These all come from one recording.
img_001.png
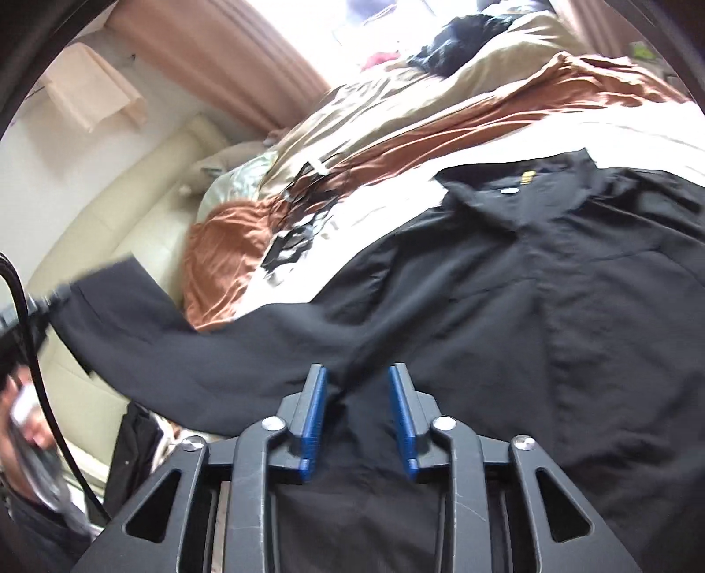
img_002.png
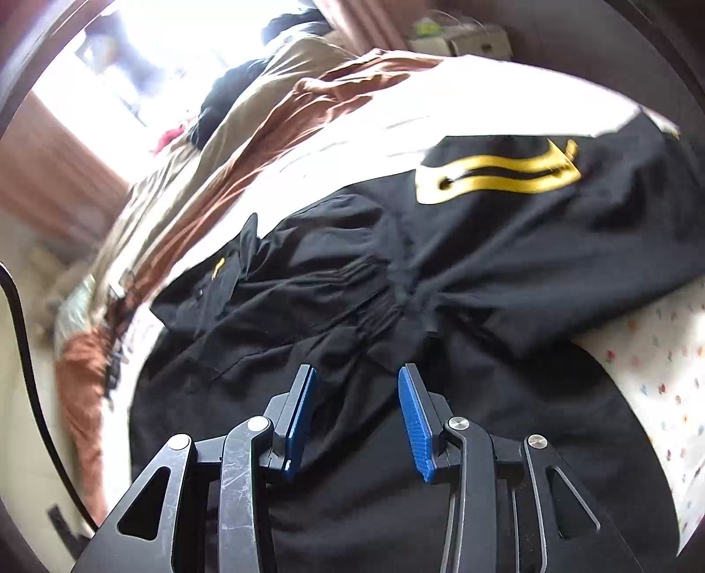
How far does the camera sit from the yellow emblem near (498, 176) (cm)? 19 centimeters
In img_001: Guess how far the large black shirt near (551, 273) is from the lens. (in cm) 20 centimeters
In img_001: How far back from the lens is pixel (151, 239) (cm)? 83 centimeters
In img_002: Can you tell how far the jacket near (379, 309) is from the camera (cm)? 19 centimeters
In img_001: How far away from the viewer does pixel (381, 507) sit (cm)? 16 centimeters
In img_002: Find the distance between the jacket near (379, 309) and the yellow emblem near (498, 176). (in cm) 15 centimeters
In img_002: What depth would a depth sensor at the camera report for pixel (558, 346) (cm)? 12 centimeters
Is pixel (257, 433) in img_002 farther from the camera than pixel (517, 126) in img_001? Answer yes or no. no
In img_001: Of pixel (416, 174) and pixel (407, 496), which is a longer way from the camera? pixel (416, 174)
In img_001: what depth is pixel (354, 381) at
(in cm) 26 centimeters
